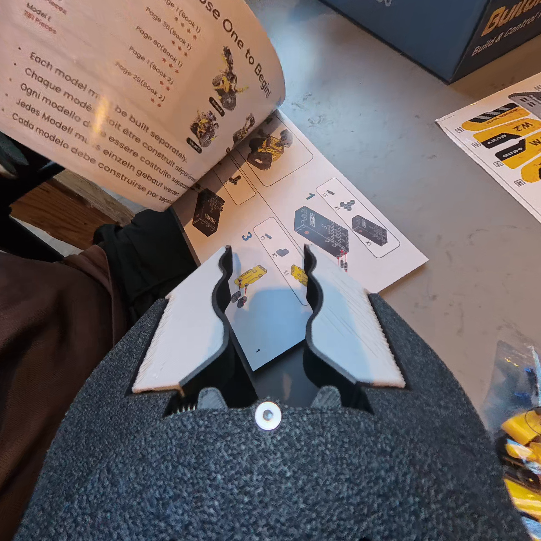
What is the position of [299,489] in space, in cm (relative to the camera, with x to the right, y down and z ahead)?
(0.5, 4.0, 4.1)

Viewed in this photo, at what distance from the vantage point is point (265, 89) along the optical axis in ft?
0.531

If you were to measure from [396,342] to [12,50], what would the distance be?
202 millimetres

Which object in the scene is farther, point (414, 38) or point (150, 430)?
point (414, 38)

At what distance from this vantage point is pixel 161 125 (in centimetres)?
13.4

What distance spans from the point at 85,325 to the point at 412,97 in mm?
365

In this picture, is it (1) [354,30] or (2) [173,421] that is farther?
(1) [354,30]

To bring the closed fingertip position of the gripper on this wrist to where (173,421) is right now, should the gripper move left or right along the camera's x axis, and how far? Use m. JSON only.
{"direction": "left", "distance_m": 0.021}

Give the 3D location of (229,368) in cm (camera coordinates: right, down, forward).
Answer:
(-1.3, 3.2, 7.3)

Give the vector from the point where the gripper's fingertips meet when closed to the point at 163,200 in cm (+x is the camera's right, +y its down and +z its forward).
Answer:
(-7.6, -3.6, 0.9)

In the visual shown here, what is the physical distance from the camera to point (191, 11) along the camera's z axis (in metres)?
0.119

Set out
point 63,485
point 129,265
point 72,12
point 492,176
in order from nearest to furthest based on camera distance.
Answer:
point 63,485, point 72,12, point 492,176, point 129,265

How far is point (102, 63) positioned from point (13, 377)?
224 millimetres

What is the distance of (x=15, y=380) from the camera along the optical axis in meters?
0.173

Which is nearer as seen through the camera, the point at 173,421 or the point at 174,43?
the point at 173,421

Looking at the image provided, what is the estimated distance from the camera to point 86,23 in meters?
0.107

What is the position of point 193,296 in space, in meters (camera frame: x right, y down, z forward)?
(-0.032, 0.010, 0.093)

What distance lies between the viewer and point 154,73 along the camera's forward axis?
122 mm

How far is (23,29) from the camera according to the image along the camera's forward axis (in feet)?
0.334

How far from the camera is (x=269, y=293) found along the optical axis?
0.507 feet

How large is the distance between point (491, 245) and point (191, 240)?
0.204m

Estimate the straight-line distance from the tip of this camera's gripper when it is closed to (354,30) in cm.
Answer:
26.2

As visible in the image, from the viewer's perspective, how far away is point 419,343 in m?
0.074

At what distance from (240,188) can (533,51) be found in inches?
10.09

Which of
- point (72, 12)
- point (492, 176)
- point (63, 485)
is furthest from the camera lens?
point (492, 176)

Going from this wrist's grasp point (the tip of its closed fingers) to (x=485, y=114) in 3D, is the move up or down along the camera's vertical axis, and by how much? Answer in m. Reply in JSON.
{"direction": "up", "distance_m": 0.102}

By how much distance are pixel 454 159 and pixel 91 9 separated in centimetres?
22.6
